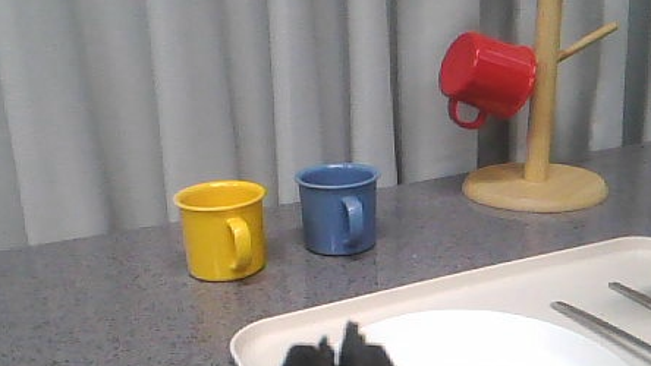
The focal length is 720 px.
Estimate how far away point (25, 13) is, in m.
0.645
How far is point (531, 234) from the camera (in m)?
0.675
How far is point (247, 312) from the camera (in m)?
0.549
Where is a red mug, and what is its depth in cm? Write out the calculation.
Location: (486, 76)
Opposite edges: (474, 129), (496, 38)
Size in pixels = √((496 − 474)² + (129 − 38)²) = 94 px
Actual size ≈ 9.1 cm
Distance = focal length × actual size / size in pixels = 720 × 9.1 / 94 = 69.7 cm
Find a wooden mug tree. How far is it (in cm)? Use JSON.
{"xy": [547, 60], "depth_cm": 73.5}
